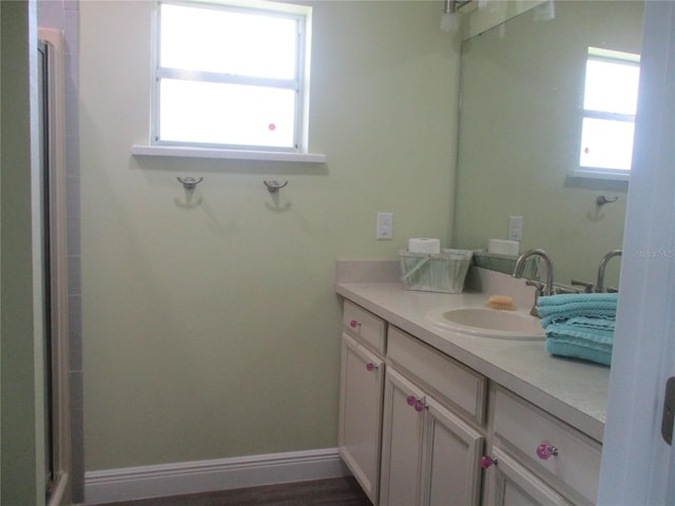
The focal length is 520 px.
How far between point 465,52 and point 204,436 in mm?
2032

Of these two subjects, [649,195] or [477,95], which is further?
[477,95]

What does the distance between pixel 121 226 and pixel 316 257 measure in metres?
0.79

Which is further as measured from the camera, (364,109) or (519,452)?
(364,109)

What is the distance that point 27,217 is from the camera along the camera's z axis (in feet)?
3.39

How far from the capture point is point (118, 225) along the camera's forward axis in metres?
2.01

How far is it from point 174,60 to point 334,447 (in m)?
1.80

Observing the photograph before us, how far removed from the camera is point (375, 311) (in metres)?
1.85

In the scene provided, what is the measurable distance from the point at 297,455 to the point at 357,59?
1.75 metres

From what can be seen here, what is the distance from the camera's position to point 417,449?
1.57 metres

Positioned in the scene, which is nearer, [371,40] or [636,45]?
[636,45]

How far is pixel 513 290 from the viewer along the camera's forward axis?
1.99 m

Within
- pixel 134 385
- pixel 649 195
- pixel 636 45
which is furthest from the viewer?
pixel 134 385

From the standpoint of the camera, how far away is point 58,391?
1945 mm

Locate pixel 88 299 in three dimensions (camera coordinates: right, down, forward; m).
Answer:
(-0.97, 0.18, 2.01)

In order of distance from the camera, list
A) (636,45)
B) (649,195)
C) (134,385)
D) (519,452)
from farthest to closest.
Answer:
(134,385)
(636,45)
(519,452)
(649,195)

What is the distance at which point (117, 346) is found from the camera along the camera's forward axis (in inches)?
81.0

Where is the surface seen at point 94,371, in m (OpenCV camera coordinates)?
(-0.96, 0.47, 2.04)

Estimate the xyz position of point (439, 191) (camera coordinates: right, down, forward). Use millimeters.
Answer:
(468, -284, 2383)

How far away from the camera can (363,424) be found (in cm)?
202

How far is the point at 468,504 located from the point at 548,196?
1.08m

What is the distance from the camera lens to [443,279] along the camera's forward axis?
2150mm

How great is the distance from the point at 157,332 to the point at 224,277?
34 centimetres
